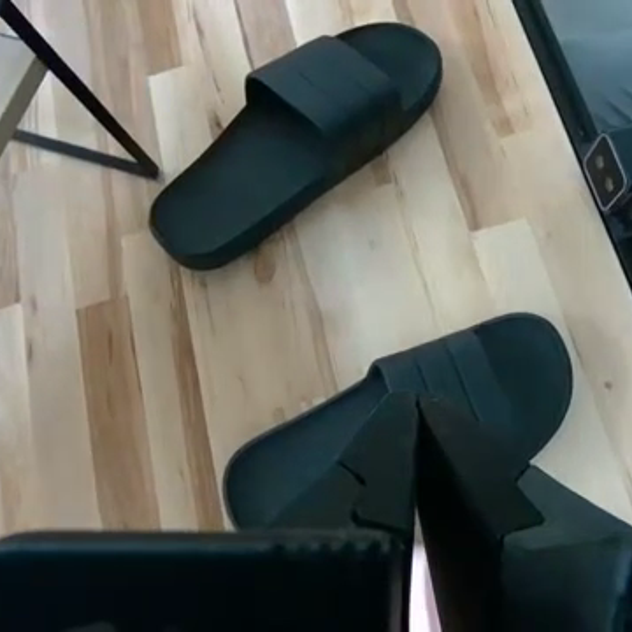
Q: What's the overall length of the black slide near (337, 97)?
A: about 257 mm
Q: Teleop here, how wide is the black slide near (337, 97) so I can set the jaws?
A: about 99 mm
